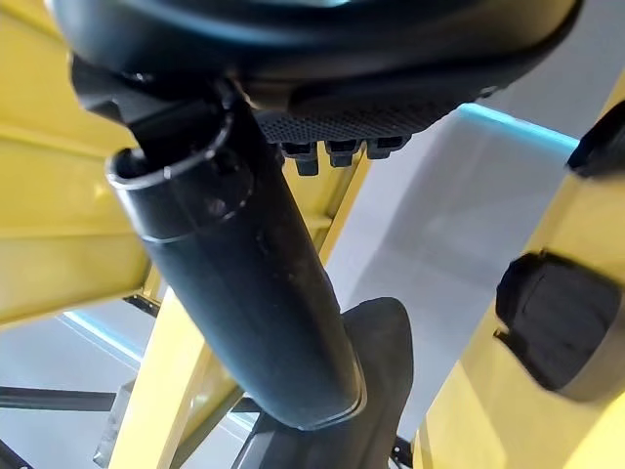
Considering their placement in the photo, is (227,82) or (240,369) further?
(240,369)

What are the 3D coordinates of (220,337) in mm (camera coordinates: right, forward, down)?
(-21, 67, 21)

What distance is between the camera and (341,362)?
7.9 centimetres

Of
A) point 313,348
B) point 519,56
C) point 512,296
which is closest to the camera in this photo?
point 519,56

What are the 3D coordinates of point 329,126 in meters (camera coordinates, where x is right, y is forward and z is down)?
(0.004, 0.068, -0.027)

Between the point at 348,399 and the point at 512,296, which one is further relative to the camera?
the point at 512,296

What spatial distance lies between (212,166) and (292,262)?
0.024m

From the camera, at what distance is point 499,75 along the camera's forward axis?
0.051 meters

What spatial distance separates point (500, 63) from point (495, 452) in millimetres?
568

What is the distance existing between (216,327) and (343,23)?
61 millimetres

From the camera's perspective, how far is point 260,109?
61mm

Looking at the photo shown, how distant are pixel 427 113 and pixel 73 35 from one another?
64mm

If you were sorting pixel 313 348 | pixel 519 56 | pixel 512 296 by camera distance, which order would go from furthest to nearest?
pixel 512 296, pixel 313 348, pixel 519 56

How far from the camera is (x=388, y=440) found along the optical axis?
146mm

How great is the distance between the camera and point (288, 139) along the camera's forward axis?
76 mm

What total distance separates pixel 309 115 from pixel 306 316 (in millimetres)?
44

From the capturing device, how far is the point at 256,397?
77mm

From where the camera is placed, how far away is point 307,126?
6.8 centimetres

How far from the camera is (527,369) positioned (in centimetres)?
40.2

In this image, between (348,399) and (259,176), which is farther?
(348,399)

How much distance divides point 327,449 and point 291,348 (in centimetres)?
5.5

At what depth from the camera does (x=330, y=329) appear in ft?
0.241

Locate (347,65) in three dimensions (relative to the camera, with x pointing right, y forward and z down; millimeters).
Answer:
(6, 49, -29)
